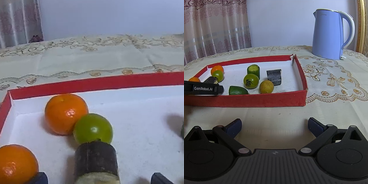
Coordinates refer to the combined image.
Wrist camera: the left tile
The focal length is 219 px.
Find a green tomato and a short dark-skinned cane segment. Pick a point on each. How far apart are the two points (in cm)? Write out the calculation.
Green tomato: at (93, 128), depth ≈ 18.2 cm
Short dark-skinned cane segment: at (97, 173), depth ≈ 14.0 cm
Gap in the image plane ≈ 2.8 cm
Depth gap = 18.2 - 14.0 = 4.2 cm
Distance = √(gap in the image plane² + depth gap²) = √(2.8² + 4.2²) = 5.0 cm
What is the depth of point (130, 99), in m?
0.263
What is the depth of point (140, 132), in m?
0.220
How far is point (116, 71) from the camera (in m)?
0.350
